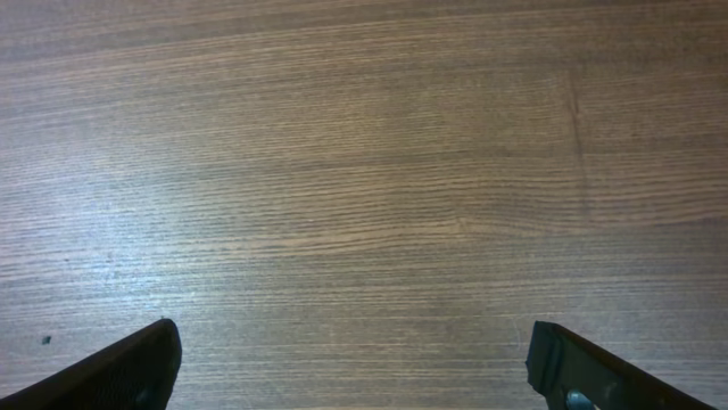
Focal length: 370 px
Q: I'm wondering how far pixel <388, 134> is from pixel <637, 133>. (Unit: cm) Tell me briefly.
A: About 15.0 centimetres, straight-line.
Q: What is the distance between the camera and pixel <565, 230>, in cm? Tell me briefly.
A: It's about 21.1 centimetres away.
Q: Roughly how far is pixel <263, 48> from pixel <41, 310> in the actual scene, in cm? Tell me briefly.
A: Best guess: 21.3 centimetres.
Q: Depth to pixel <155, 136>, please. (Unit: cm) Tell me briefly.
A: It's 23.9 centimetres away.
Q: Please estimate how far pixel <155, 136> lies from pixel <253, 281>. (Unit: cm) Tell me briefly.
A: My estimate is 11.7 centimetres.
Q: What is the distance between the camera and pixel <41, 310>, in cm? Tell me briefly.
A: That's 22.0 centimetres.
Q: Estimate how far from the lens pixel <637, 133> is. (Unit: cm) Tell me briefly.
A: About 22.0 centimetres from the camera.
